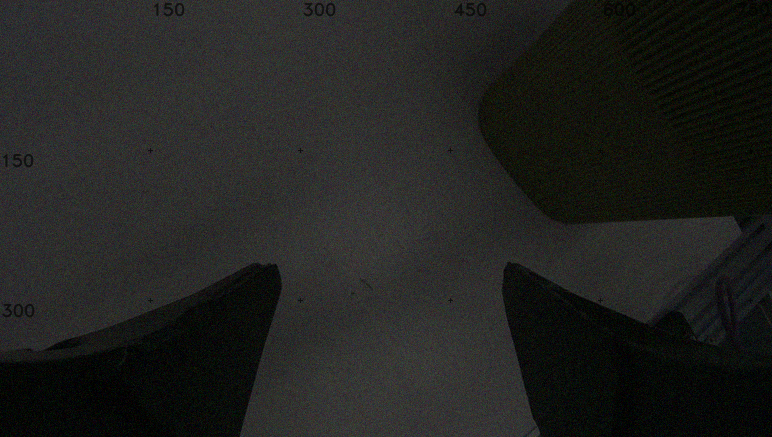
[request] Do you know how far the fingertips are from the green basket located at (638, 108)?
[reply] The fingertips are 233 millimetres from the green basket located at (638, 108).
